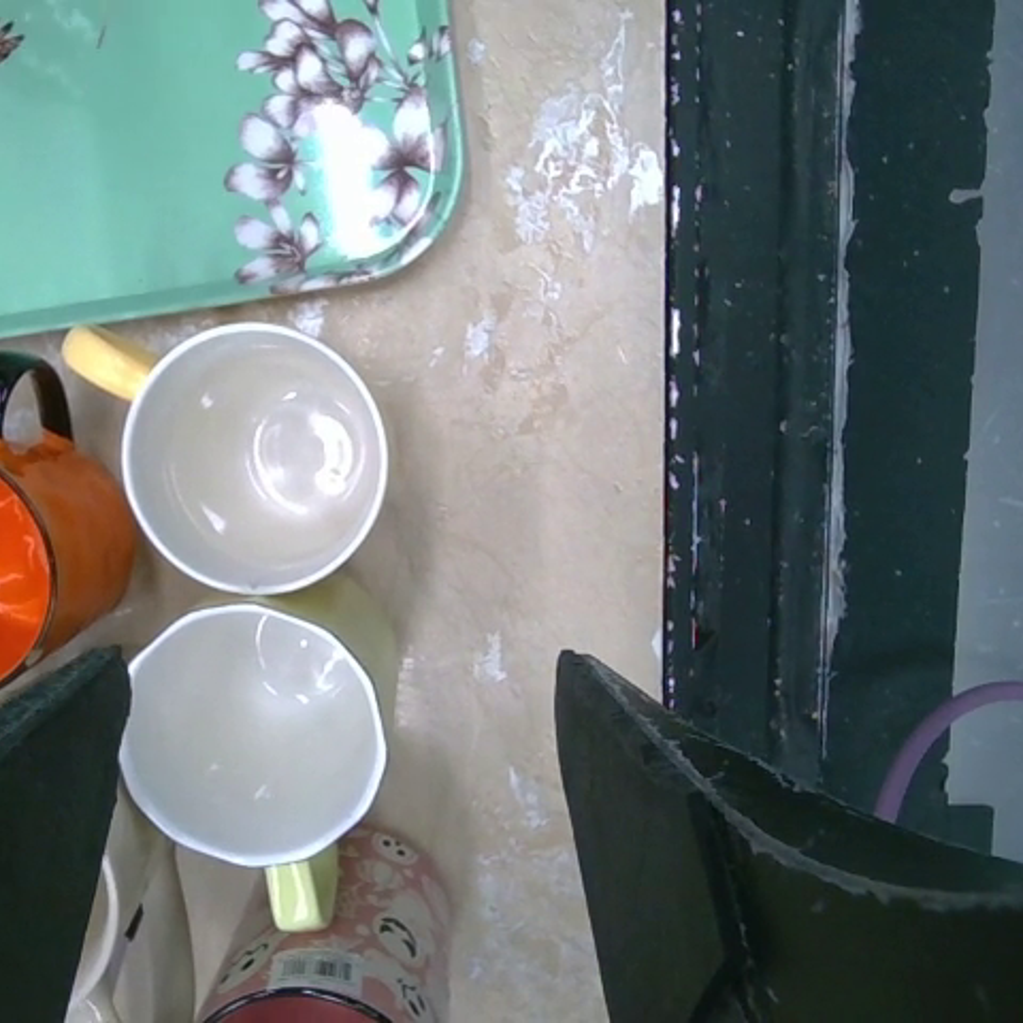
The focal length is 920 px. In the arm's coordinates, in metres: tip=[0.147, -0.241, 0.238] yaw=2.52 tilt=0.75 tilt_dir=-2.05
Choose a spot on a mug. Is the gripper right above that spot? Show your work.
Mug: at (252, 474)
Where the gripper would land: (439, 524)
Gap right in the image ≈ -0.075 m
Gap up in the image ≈ 0.020 m
Image right, in the arm's axes = (cos(yaw), sin(yaw)) = (cos(2.52), sin(2.52)) = (-0.813, 0.582)
Image up, in the arm's axes = (-sin(yaw), cos(yaw)) = (-0.582, -0.813)
Move = gap right * image right + gap up * image up = -0.075 * (-0.813, 0.582) + 0.020 * (-0.582, -0.813) = (0.049, -0.060) m
New position = tip + move = (0.147, -0.241) + (0.049, -0.060) = (0.196, -0.301) m
Length of the move = sqrt(0.049^2 + (-0.060)^2) = 0.077 m
Lined up (within 0.02 m)? 0.077 >= 0.02, so no
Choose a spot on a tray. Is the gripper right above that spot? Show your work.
Tray: at (39, 165)
Where the gripper would land: (439, 524)
Gap right in the image ≈ -0.160 m
Gap up in the image ≈ 0.143 m
Image right, in the arm's axes = (cos(yaw), sin(yaw)) = (cos(2.52), sin(2.52)) = (-0.813, 0.582)
Image up, in the arm's axes = (-sin(yaw), cos(yaw)) = (-0.582, -0.813)
Move = gap right * image right + gap up * image up = -0.160 * (-0.813, 0.582) + 0.143 * (-0.582, -0.813) = (0.047, -0.209) m
New position = tip + move = (0.147, -0.241) + (0.047, -0.209) = (0.194, -0.450) m
Length of the move = sqrt(0.047^2 + (-0.209)^2) = 0.214 m
Lined up (within 0.02 m)? 0.214 >= 0.02, so no
